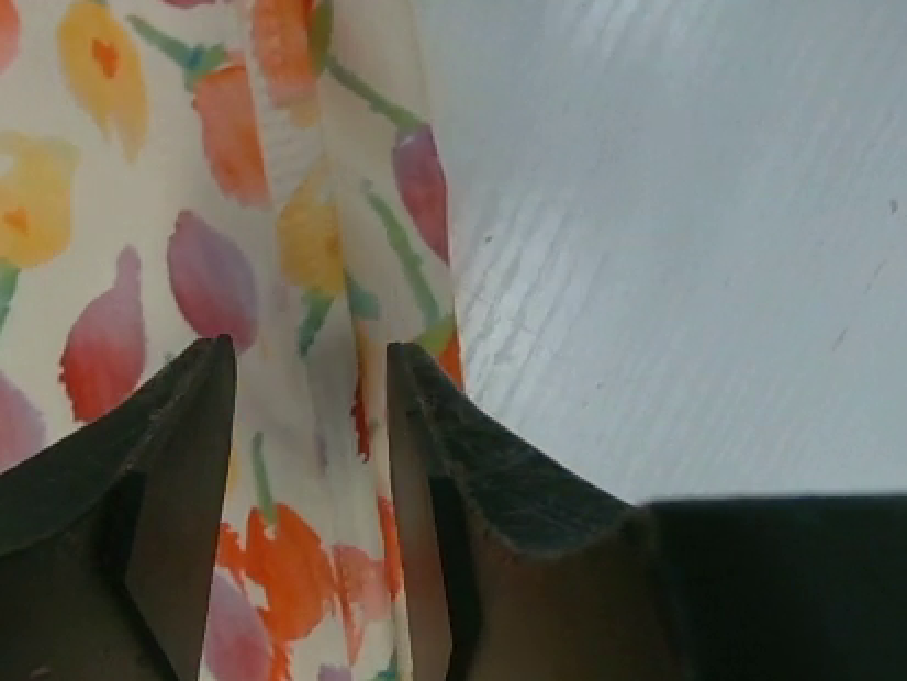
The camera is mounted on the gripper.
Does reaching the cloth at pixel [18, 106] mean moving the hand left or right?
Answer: Left.
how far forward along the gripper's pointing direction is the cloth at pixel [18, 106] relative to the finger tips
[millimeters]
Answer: 48 millimeters.
